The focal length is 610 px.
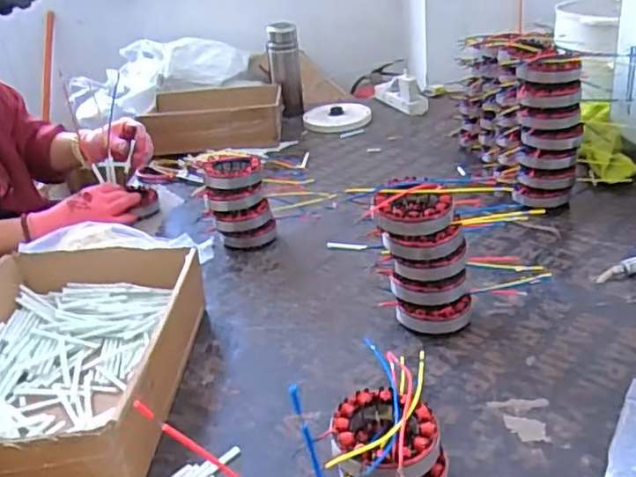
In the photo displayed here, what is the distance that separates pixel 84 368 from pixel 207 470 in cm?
21.7

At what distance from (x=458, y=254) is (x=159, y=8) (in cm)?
154.8

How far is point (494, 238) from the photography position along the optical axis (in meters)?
0.873

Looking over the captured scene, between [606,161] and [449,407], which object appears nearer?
[449,407]

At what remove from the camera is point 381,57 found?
196.1 cm

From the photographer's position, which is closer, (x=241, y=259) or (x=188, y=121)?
(x=241, y=259)

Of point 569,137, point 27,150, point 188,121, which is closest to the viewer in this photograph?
point 569,137

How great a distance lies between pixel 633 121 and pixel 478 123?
0.253 metres

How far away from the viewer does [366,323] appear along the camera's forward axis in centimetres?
73.0

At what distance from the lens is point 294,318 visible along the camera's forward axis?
2.436ft

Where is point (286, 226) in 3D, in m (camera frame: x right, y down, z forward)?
(-0.049, -0.019, 0.954)

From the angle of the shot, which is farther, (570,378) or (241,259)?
(241,259)

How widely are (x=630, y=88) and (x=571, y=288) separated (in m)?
0.466

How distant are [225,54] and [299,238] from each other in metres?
0.824

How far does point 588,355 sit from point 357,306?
0.267m

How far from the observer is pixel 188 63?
151.6 cm

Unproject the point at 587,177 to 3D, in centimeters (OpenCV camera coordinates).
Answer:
(45.5, -10.3, 102.5)

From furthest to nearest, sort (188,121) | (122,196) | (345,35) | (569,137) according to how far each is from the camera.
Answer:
(345,35)
(188,121)
(122,196)
(569,137)

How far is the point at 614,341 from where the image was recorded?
2.122 feet

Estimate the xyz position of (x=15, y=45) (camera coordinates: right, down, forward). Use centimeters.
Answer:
(-97.7, -62.4, 196.1)

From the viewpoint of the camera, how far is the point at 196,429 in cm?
58.8

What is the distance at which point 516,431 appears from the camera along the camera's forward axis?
21.79 inches

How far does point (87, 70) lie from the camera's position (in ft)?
6.292
